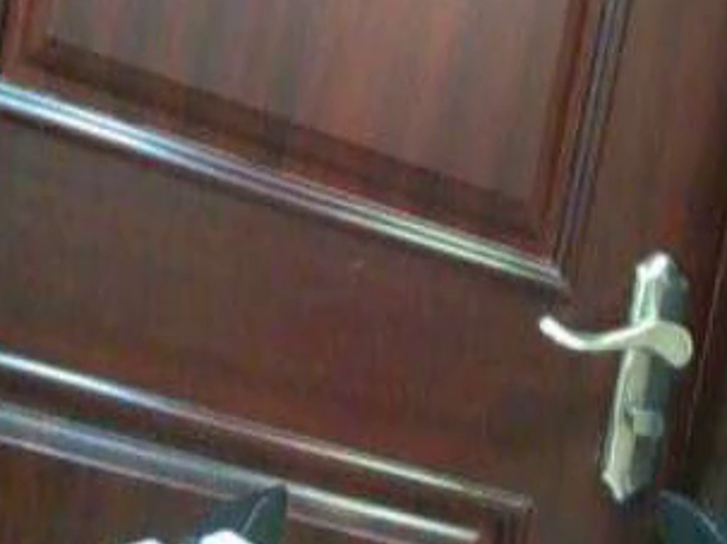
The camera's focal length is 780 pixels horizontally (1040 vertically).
does the camera sit more than 80 cm from the surface at (457,202)
True or false? false
Estimate how far from the lens the surface at (502,154) is. 58.0 cm
How far back from the lens is the surface at (332,413)? 57.9 cm
Next, the distance between the surface at (344,283) and the surface at (577,288). 17.9 cm
What's the depth to the surface at (577,288)? 59.0 cm
Let me know the depth of the surface at (353,176). 57.2 cm
The surface at (665,80) — depth? 58.5 cm
please estimate depth for the surface at (344,283) 57.4 cm
